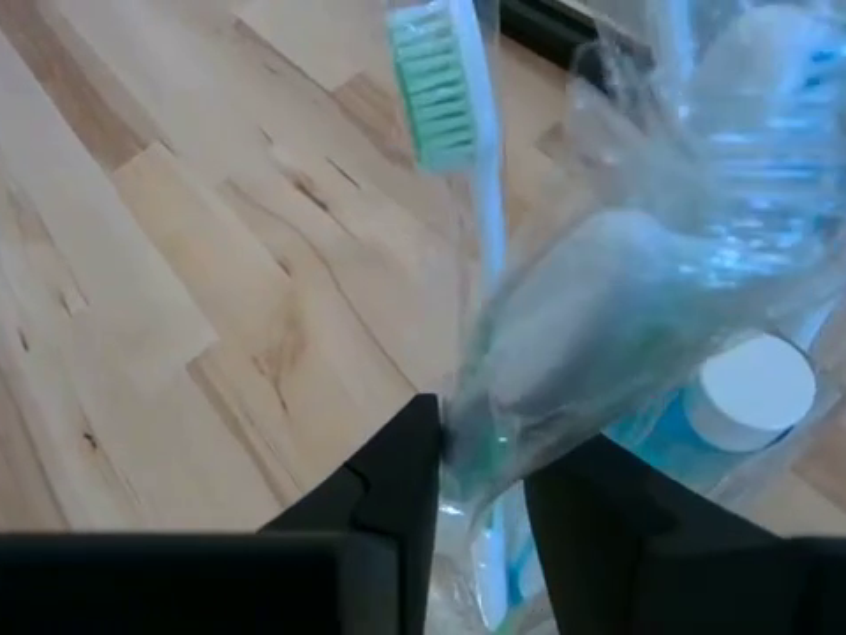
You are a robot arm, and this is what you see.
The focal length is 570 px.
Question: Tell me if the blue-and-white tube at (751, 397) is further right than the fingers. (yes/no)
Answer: yes

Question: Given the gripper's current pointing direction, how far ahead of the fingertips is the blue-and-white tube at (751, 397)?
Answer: Roughly 13mm ahead of the tips.

